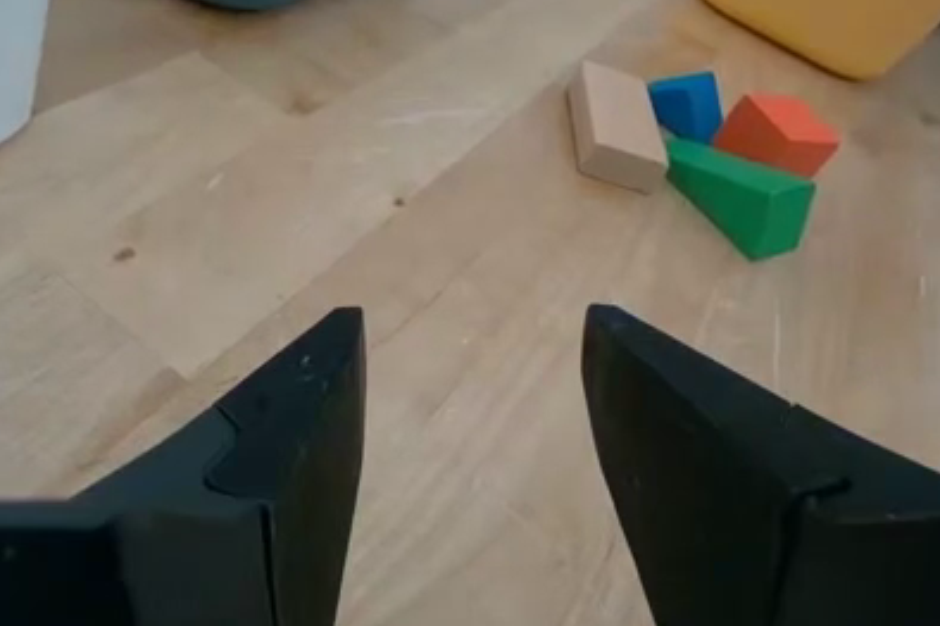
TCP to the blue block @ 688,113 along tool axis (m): 0.216
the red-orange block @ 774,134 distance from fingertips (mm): 231
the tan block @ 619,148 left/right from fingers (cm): 6.8 right
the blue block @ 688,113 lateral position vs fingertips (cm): 10.9 right
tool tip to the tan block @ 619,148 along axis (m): 0.168
